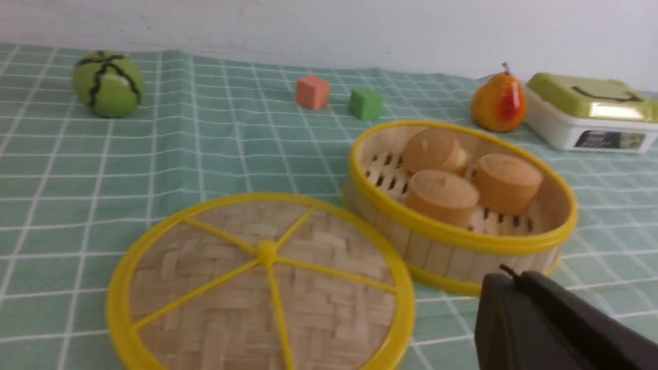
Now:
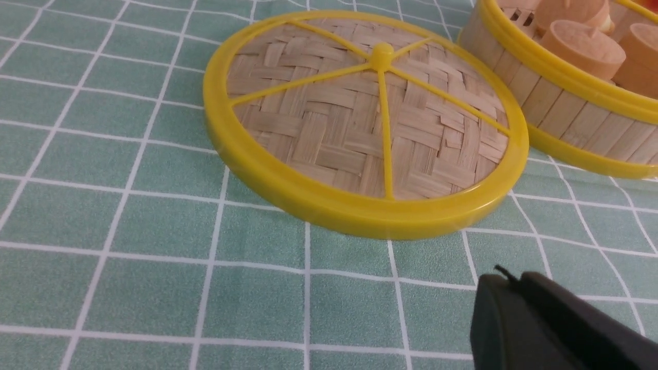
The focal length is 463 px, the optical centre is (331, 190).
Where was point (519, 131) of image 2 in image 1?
[404, 285]
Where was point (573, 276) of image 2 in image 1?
out of view
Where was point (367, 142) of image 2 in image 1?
[266, 341]
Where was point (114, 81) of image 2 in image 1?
[17, 325]
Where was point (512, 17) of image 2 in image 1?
[385, 163]
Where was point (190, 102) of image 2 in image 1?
[98, 327]
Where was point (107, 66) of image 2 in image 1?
[13, 308]
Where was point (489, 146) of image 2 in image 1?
[378, 311]
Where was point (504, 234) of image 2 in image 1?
out of view
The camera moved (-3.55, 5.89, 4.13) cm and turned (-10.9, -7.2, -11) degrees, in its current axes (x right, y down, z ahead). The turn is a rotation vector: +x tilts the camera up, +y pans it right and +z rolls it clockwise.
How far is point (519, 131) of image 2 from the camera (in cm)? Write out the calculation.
In image 1: (404, 285)
Lens distortion: small
Corrected for the turn = (404, 285) rotated by (10.9, 7.2, 11) degrees = (451, 215)
Shift in y = 215 - 131 = 84 px
Pixels from centre = 215 - 190 = 25 px
Depth = (focal length * move down - pixels from centre * move ahead) / shift = (463 * 5.89 - 25 * 4.13) / 84 = (2727.07 - 103.25) / 84 = 2623.82 / 84 = 31.2 cm
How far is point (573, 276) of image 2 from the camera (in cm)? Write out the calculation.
In image 1: out of view, so can't triangulate
Depth by eye ≈ 27.4 cm
